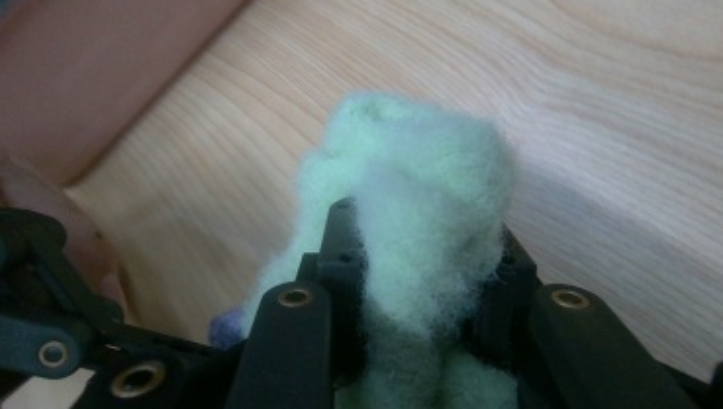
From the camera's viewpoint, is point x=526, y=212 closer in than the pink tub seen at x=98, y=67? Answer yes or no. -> yes
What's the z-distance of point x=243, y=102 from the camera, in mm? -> It's roughly 205 millimetres from the lens.
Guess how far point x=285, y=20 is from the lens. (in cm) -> Roughly 21.8 centimetres from the viewpoint.
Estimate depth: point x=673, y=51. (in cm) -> Approximately 12.9 centimetres.
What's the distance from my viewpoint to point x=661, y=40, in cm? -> It's 13.2 centimetres away.
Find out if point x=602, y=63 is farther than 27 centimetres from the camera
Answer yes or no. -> no
